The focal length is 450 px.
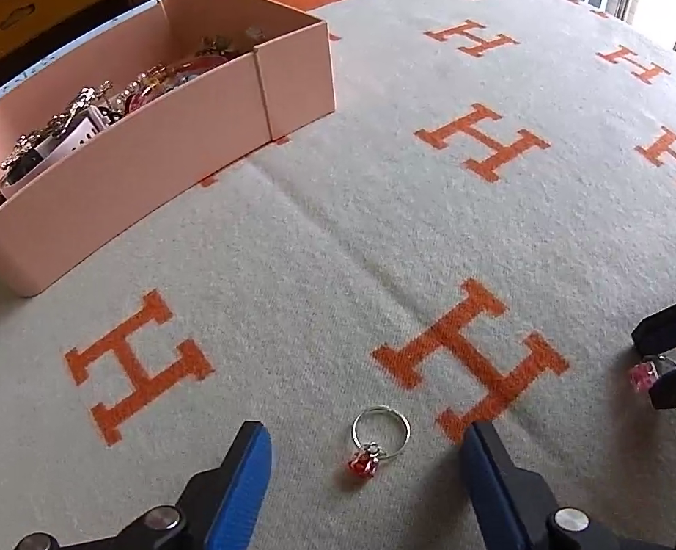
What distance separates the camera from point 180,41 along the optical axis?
253mm

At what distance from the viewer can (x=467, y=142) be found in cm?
19.2

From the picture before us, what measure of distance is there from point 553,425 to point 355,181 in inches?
4.65

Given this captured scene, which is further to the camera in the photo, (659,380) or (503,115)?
(503,115)

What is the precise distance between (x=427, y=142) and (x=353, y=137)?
0.110 ft

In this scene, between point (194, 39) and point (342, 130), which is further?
point (194, 39)

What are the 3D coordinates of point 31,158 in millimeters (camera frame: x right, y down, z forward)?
(-139, -56, 167)

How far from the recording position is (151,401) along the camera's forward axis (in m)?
0.134

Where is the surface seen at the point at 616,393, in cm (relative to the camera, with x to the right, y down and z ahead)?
(8.9, 3.6, 12.2)

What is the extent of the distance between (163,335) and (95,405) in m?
0.035

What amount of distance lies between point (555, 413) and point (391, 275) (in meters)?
0.071

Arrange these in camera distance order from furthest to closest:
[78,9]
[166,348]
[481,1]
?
[78,9]
[481,1]
[166,348]

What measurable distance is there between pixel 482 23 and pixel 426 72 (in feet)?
0.294

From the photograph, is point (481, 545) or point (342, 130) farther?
point (342, 130)

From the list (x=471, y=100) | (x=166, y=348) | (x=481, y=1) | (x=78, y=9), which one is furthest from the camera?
(x=78, y=9)

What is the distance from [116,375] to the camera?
0.461 feet

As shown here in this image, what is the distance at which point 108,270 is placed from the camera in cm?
16.8

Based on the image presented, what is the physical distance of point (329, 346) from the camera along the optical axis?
0.462 feet

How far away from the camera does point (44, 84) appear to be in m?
0.210

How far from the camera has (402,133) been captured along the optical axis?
198 mm

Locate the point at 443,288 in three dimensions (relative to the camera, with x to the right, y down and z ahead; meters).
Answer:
(0.035, 0.004, 0.149)

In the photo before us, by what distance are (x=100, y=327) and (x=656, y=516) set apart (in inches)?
7.93

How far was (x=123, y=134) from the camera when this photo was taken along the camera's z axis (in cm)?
15.1
